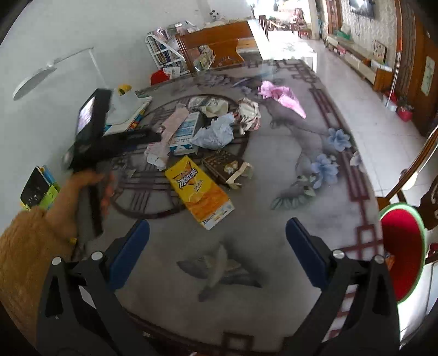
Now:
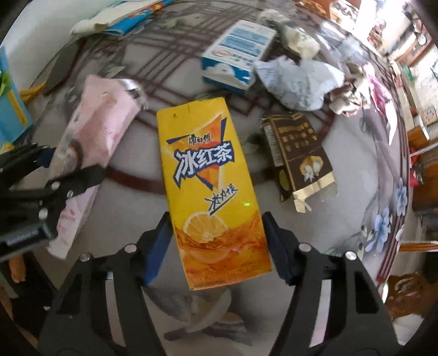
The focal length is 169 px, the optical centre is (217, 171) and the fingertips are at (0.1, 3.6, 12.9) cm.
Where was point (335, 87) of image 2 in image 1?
[230, 123]
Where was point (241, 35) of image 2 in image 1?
[182, 126]
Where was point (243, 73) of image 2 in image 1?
[188, 145]
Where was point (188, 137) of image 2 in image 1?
[179, 174]
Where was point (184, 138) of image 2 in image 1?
[178, 175]
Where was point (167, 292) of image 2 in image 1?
[189, 260]
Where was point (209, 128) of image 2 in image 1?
[186, 168]
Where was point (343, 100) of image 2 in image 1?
[241, 126]
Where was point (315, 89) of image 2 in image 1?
[218, 133]
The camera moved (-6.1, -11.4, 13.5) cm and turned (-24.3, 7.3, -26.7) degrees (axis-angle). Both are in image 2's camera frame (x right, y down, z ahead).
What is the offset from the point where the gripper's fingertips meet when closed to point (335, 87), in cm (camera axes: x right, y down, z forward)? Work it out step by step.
Match in image 1: (230, 123)
Lens distortion: too large to triangulate
Depth: about 12.1 cm
Right of the camera: about 11.7 cm
Down from the camera: about -8.4 cm
From the fingertips = (right, down, depth) - fingertips = (11.7, -8.4, 12.1) - (0.1, 3.6, 12.9) = (11.6, -12.0, -0.8) cm
Between the fingers? no
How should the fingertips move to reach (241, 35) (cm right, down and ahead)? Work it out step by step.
Match in image 1: (182, 126)
Lens distortion: too large to triangulate
Depth: about 14.2 cm
Right of the camera: about 2.6 cm
Down from the camera: about -15.2 cm
From the fingertips = (right, down, depth) - fingertips = (2.6, -15.2, 14.2) - (0.1, 3.6, 12.9) = (2.5, -18.8, 1.3) cm
Between the fingers? no
